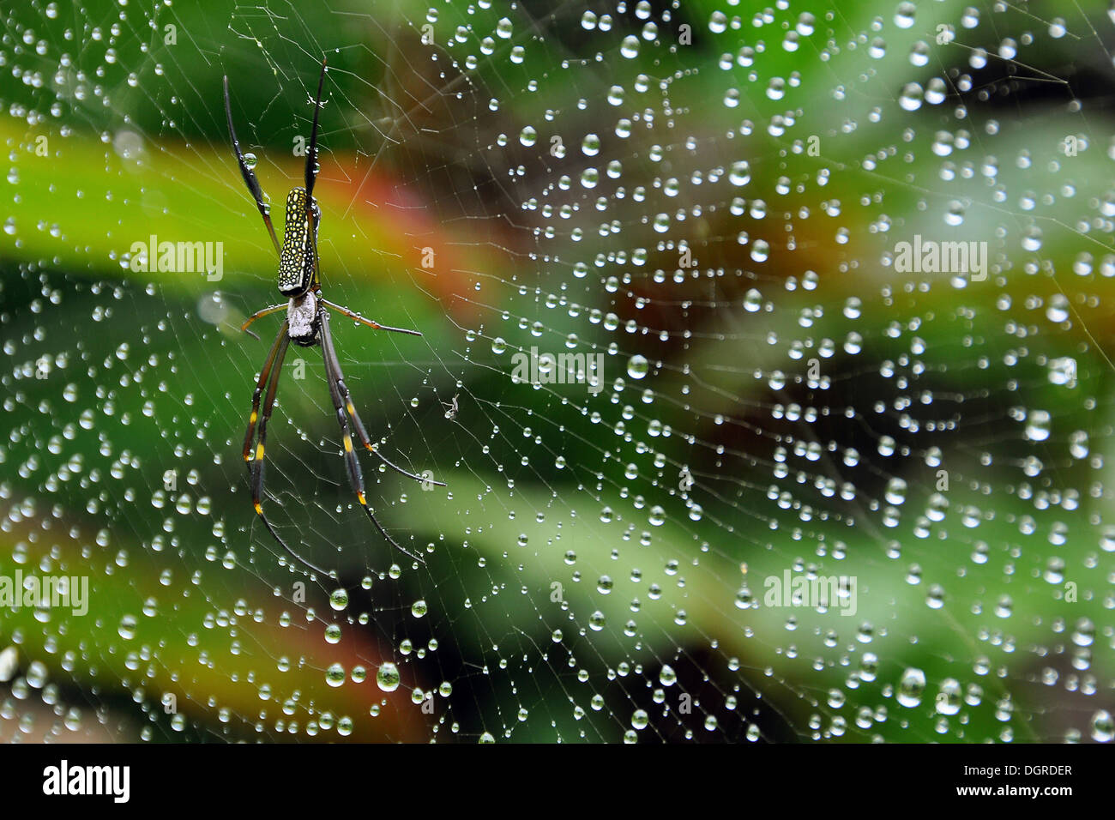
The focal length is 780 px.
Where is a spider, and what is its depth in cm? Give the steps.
Pixel: (304, 331)
Edges: (322, 59), (327, 572)
Apparent span = √((327 - 322)² + (572 - 59)²) = 513 px
Real span ≈ 9.8 cm
Distance from the camera = focal length · real span / apparent span = 780 · 9.8 / 513 = 14.9 cm
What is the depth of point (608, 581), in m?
0.16
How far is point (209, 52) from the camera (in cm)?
16.8
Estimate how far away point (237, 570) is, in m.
0.17
